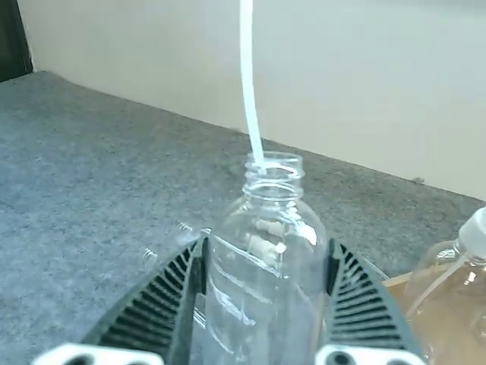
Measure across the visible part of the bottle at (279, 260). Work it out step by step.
Physical size ≈ 4.2 cm
Endpoints: (210, 256), (326, 263)
Size in the image = sqrt((326 - 210)^2 + (263 - 256)^2) = 116 px
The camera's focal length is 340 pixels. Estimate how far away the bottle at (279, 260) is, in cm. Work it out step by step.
Depth = focal length * physical size / size in the image = 340 * 4.2 / 116 = 12.3 cm
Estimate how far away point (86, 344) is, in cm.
7.5
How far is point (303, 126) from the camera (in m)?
0.488
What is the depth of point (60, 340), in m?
0.234
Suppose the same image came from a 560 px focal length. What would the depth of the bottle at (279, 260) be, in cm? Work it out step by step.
Depth = focal length * physical size / size in the image = 560 * 4.2 / 116 = 20.3 cm
